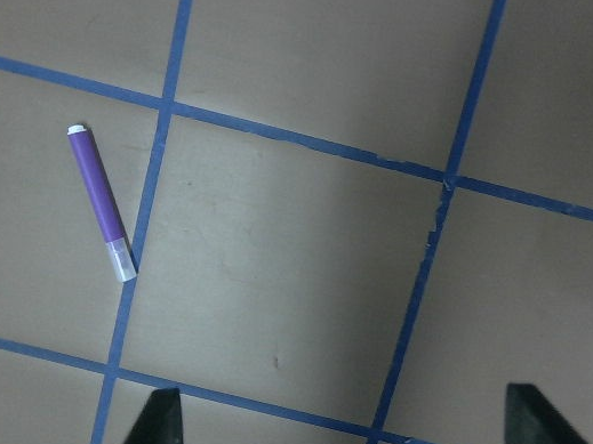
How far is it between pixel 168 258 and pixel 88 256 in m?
0.068

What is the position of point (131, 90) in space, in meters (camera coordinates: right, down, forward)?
(-0.134, -0.107, 0.430)

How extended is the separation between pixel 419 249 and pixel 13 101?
359 mm

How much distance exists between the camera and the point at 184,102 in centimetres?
43.1

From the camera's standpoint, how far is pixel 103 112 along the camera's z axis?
0.433 metres

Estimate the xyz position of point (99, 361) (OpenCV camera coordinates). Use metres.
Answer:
(-0.175, 0.124, 0.475)

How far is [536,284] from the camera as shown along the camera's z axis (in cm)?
45.9

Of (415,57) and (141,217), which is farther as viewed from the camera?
(141,217)

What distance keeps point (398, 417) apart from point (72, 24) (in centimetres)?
43.6

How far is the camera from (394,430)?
487 millimetres

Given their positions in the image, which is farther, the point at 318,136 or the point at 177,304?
the point at 177,304

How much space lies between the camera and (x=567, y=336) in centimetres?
46.8

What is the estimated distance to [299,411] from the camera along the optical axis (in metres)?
0.483

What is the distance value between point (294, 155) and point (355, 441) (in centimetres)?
26.6

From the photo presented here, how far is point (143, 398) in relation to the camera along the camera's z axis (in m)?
0.482

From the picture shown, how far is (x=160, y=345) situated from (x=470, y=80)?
13.64 inches

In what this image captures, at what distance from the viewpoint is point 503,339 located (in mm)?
469

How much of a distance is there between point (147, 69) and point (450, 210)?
0.276 m

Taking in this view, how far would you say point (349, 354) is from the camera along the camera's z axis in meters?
0.473

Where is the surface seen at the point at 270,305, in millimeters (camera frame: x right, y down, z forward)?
(-23, 73, 464)
